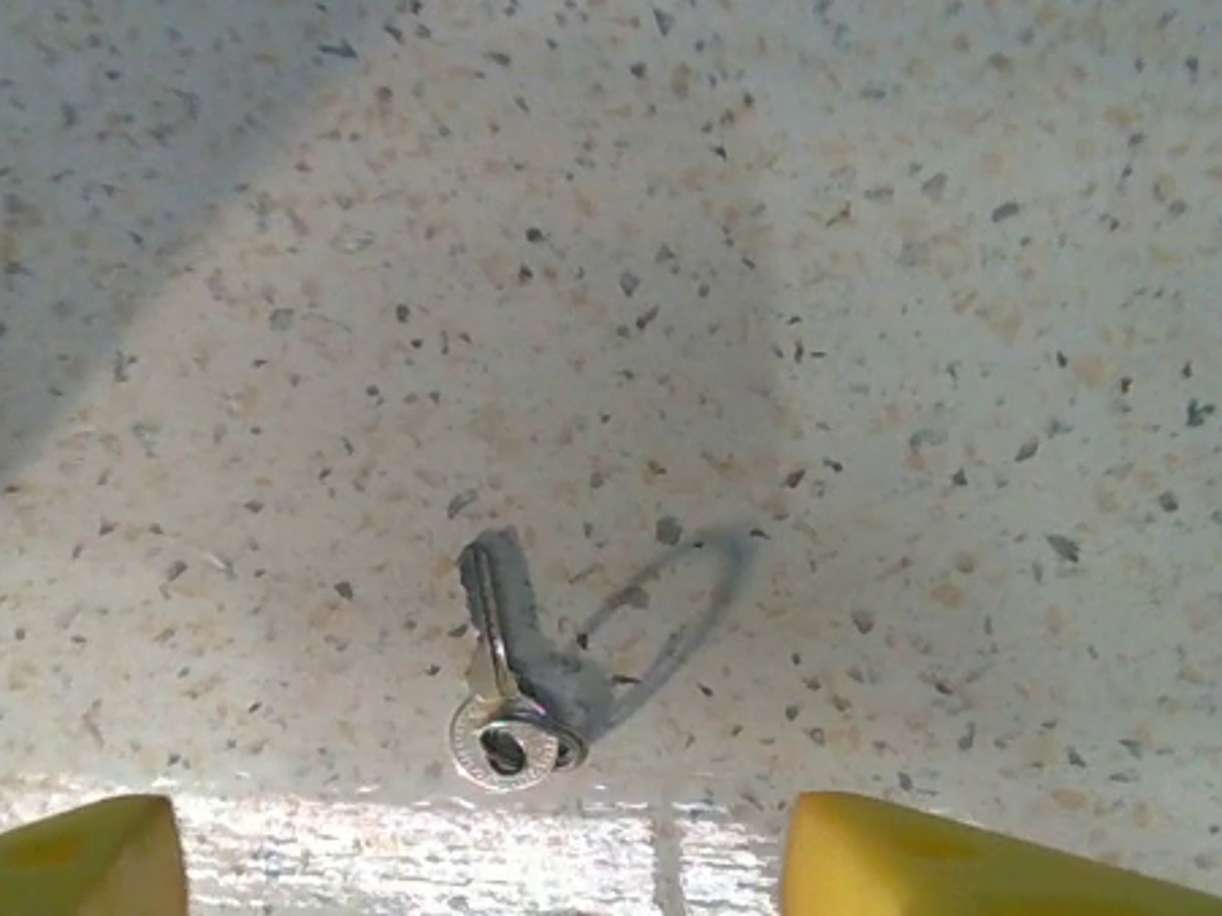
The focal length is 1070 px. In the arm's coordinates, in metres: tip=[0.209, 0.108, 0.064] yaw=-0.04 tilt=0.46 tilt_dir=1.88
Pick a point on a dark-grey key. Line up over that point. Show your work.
Dark-grey key: at (518, 676)
Going straight down, the gripper lands at: (549, 692)
Error right in the picture ≈ -0.004 m
Error up in the picture ≈ 0.002 m
Picture right, in the arm's axes = (cos(yaw), sin(yaw)) = (cos(-0.04), sin(-0.04)) = (0.999, -0.040)
Picture up, in the arm's axes = (-sin(yaw), cos(yaw)) = (0.040, 0.999)
Move = error right × picture right + error up × picture up = -0.004 × (0.999, -0.040) + 0.002 × (0.040, 0.999) = (-0.004, 0.002) m
Goal = tip + move = (0.209, 0.108) + (-0.004, 0.002) = (0.205, 0.110) m
Distance to move = √((-0.004)² + 0.002²) = 0.004 m
Already lined up (within 0.02 m)? 0.004 < 0.02, so yes
